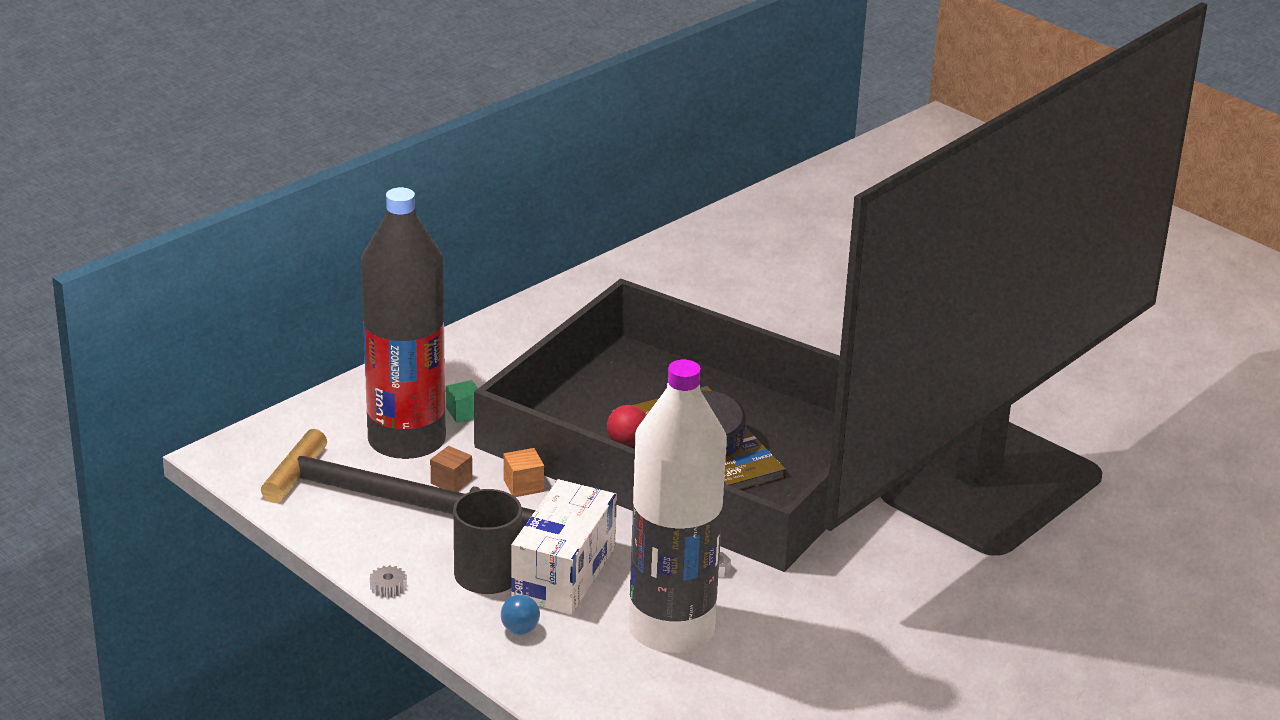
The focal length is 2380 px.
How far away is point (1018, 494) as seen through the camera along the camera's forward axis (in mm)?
2607

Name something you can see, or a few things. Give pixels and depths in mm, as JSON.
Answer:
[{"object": "block", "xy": [451, 469], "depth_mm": 2577}, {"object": "bottle", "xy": [403, 334], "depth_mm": 2556}]

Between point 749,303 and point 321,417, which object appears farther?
point 749,303

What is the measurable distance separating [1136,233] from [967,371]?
1.054ft

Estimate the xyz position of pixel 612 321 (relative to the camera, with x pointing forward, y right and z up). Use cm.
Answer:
(284.1, -3.3, 4.6)

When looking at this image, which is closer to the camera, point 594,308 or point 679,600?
point 679,600

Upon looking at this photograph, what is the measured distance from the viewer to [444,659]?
2358mm

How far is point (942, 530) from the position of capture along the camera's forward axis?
2556mm

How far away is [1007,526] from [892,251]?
44.2 cm

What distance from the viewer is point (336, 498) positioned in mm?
2578

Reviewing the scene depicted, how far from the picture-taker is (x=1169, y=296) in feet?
9.82

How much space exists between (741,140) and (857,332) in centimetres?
118.8

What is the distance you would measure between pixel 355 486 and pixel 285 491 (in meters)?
0.07

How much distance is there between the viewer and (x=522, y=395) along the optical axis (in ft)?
8.88

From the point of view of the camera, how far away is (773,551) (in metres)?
2.49

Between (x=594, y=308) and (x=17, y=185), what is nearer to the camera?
(x=594, y=308)

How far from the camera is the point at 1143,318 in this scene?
116.02 inches

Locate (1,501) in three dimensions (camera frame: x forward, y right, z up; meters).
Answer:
(3.793, -1.019, -0.226)
